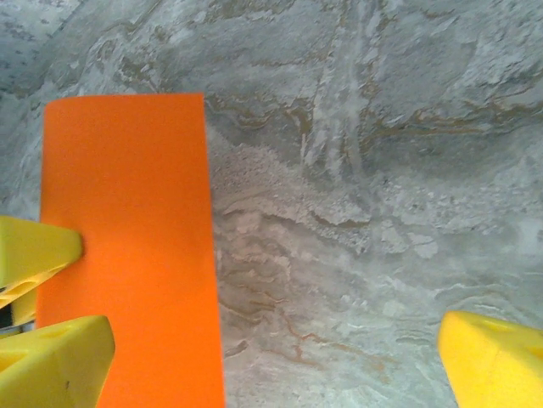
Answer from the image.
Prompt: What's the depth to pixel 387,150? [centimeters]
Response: around 19.8 centimeters

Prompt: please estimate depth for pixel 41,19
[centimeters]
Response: around 56.6 centimeters

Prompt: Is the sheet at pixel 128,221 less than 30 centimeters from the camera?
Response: yes

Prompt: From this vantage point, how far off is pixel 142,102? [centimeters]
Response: around 19.8 centimeters

